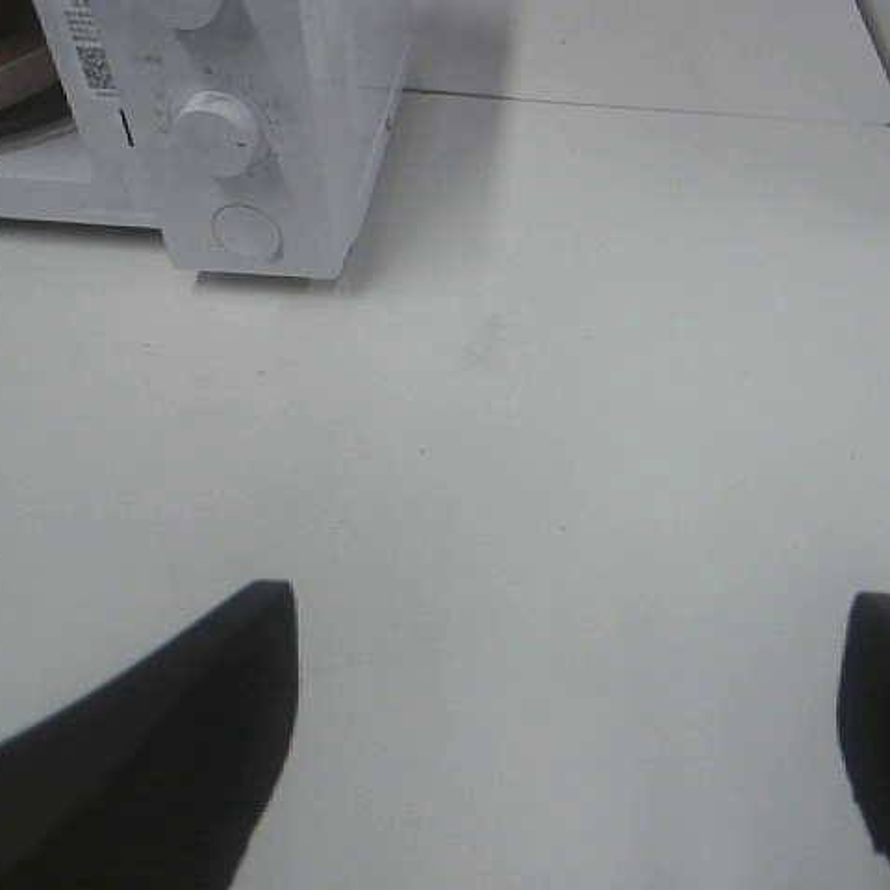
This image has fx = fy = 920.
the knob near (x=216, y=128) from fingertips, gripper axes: 163 mm left, 39 mm up, 358 mm forward
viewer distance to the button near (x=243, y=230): 496 mm
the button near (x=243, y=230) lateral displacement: 171 mm left
